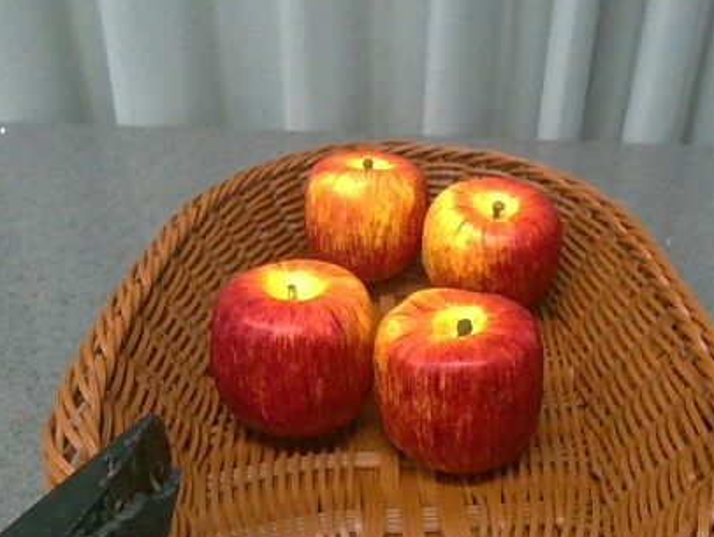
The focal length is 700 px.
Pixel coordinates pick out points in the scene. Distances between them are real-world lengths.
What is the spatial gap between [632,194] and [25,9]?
1.857 feet

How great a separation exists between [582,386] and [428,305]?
9.6 centimetres

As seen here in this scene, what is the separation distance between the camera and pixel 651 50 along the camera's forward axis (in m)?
0.613

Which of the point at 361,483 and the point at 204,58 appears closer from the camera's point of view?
the point at 361,483

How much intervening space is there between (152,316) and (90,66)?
19.50 inches

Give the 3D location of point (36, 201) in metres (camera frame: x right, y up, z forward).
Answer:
(-0.240, 0.050, 0.534)

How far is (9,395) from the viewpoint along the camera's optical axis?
1.117 ft

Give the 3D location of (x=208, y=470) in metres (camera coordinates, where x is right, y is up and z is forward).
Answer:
(-0.058, -0.079, 0.277)

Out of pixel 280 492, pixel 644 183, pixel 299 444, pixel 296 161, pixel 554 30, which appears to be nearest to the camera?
pixel 280 492

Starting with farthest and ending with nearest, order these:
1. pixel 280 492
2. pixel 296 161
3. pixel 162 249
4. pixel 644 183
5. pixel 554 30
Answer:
pixel 554 30
pixel 644 183
pixel 296 161
pixel 162 249
pixel 280 492

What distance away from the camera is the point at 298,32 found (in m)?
0.628

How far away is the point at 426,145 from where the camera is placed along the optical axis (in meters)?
0.436

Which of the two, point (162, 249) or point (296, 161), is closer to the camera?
point (162, 249)

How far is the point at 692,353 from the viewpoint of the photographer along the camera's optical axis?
258 millimetres

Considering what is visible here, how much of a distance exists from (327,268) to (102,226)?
26.0 centimetres

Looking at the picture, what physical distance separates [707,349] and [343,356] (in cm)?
13.5

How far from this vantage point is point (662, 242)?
1.552 ft

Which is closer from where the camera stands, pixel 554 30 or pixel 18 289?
pixel 18 289

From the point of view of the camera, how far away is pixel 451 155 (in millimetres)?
428

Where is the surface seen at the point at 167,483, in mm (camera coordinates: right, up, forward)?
(-26, -29, 96)

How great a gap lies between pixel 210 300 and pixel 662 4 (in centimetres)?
48.1

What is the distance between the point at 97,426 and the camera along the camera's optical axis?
0.224 m

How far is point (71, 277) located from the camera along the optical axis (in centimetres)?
43.4
